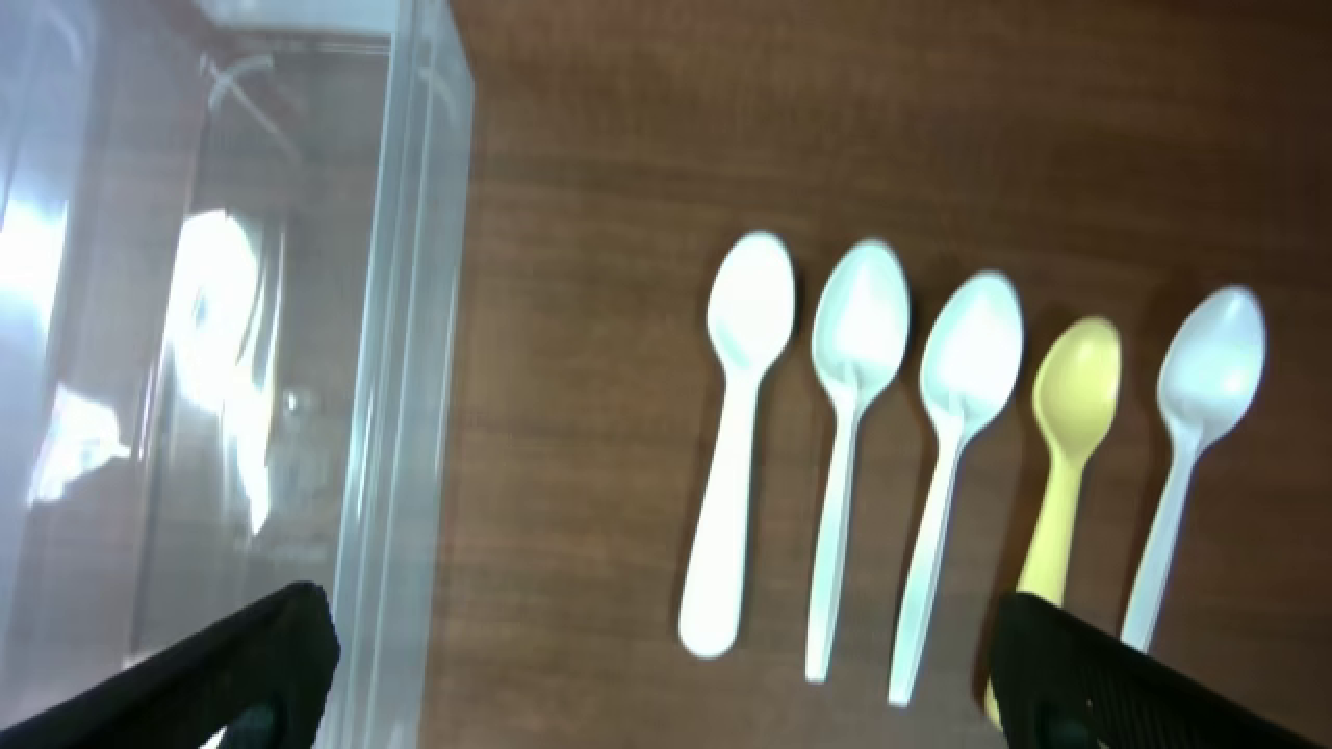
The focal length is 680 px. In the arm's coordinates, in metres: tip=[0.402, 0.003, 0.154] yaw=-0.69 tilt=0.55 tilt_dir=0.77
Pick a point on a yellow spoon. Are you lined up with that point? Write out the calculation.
Yellow spoon: pixel (1074, 394)
Spot straight below the gripper: (630, 515)
Offset right in the image ~ 0.172 m
Offset up in the image ~ 0.048 m
Image right, in the arm's axes = (cos(yaw), sin(yaw)) = (cos(-0.69), sin(-0.69)) = (0.771, -0.637)
Image up, in the arm's axes = (-sin(yaw), cos(yaw)) = (0.637, 0.771)
Move = offset right * image right + offset up * image up = 0.172 * (0.771, -0.637) + 0.048 * (0.637, 0.771) = (0.163, -0.073) m
Goal = tip + move = (0.402, 0.003) + (0.163, -0.073) = (0.565, -0.070) m
Distance to move = sqrt(0.163**2 + (-0.073)**2) = 0.179 m
Lined up (within 0.02 m)? 0.179 >= 0.02, so no
